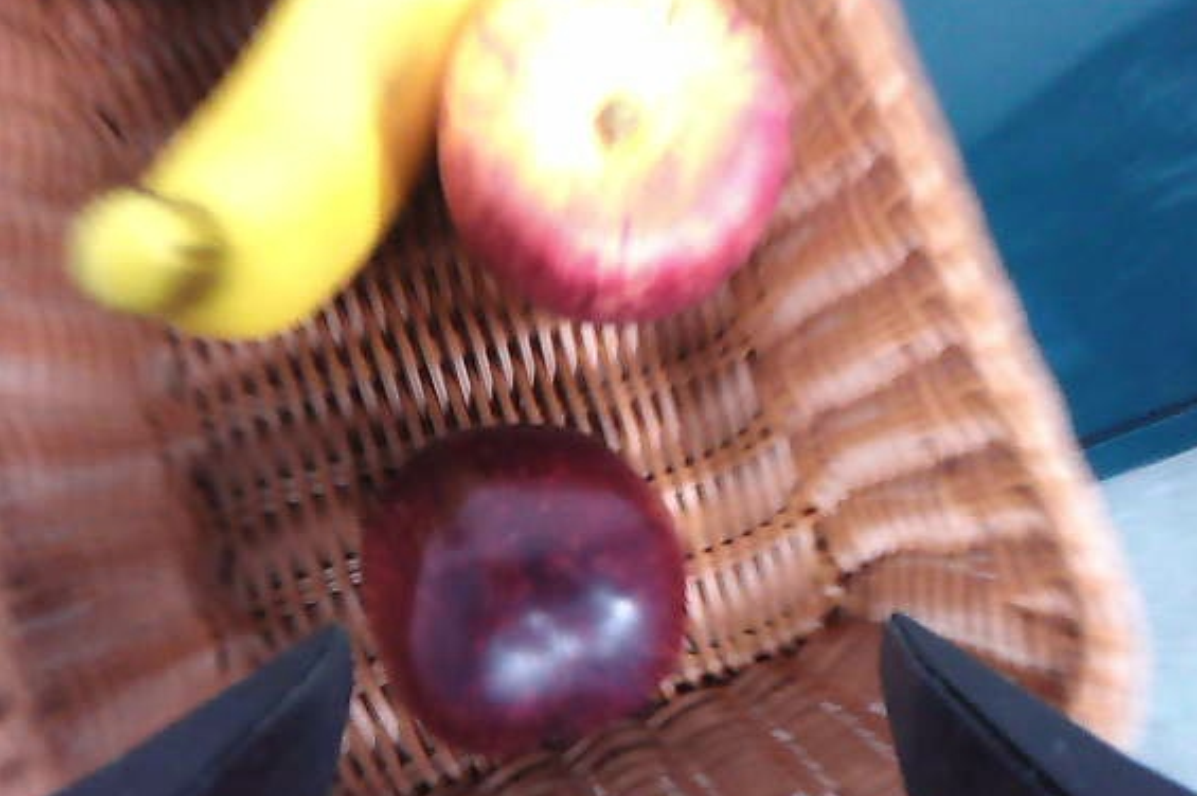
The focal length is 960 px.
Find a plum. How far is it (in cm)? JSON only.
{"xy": [524, 587], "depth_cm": 16.2}
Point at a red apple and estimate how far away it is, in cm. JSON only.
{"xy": [617, 128], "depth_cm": 17.5}
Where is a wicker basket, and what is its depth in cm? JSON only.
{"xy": [941, 394], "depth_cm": 19.9}
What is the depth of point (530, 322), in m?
0.233
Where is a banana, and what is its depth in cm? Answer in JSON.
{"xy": [297, 119], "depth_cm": 17.7}
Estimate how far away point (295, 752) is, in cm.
10.5
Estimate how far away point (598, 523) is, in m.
0.169
